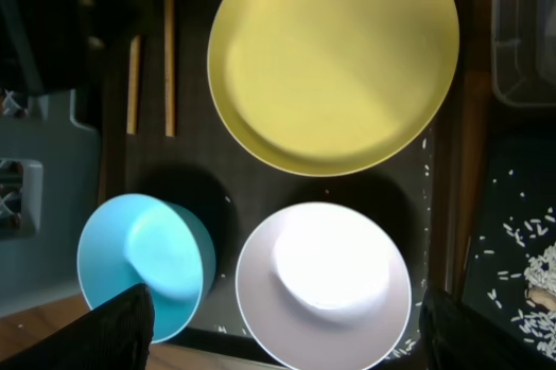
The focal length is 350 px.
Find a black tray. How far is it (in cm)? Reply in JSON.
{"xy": [192, 169], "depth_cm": 30.6}
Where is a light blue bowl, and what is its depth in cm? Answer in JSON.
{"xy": [138, 224], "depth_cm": 31.5}
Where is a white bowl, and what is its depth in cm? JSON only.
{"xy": [324, 282], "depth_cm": 27.2}
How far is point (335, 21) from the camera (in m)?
0.265
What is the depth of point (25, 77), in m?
0.153
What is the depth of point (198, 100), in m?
0.302
